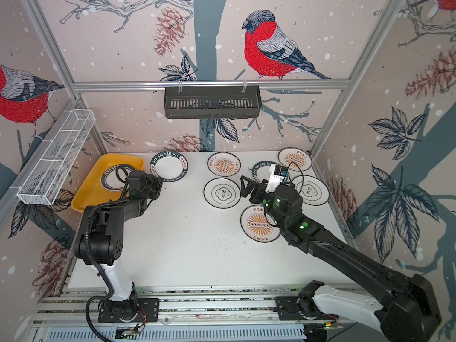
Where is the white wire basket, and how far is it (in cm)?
(47, 175), 73.5 cm
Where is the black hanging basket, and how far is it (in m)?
(195, 104), 1.072 m
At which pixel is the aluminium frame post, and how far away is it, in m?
(85, 105), 1.012 m
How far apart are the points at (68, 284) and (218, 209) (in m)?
0.654
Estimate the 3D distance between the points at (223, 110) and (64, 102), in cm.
71.2
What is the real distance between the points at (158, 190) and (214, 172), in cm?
35.0
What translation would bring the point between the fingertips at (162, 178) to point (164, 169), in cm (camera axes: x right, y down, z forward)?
0.1, -4.6, 3.7
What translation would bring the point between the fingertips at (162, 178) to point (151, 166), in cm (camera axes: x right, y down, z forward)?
-5.5, -5.5, 2.2
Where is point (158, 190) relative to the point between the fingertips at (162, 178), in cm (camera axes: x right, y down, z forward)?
-0.5, 4.6, -9.0
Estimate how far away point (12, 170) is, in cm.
66.8
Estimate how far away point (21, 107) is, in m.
0.699
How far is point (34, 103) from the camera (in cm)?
76.2
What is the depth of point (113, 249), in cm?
49.4
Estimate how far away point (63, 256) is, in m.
0.894
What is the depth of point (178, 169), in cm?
102.7
